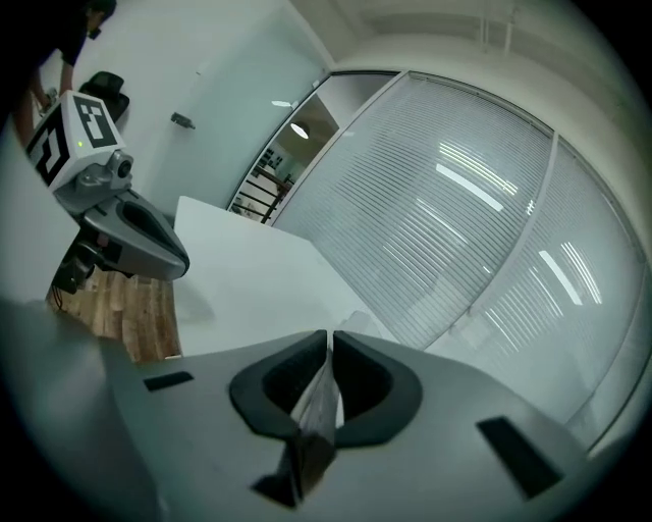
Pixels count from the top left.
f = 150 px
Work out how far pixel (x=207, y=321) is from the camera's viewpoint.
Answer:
6.9 in
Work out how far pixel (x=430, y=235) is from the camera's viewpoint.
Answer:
21.1 in
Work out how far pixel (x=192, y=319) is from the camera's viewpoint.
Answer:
6.3 in
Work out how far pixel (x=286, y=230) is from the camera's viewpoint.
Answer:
35.7 in
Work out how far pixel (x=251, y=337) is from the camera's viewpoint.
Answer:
8.1 in
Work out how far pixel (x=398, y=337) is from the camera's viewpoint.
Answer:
21.2 in
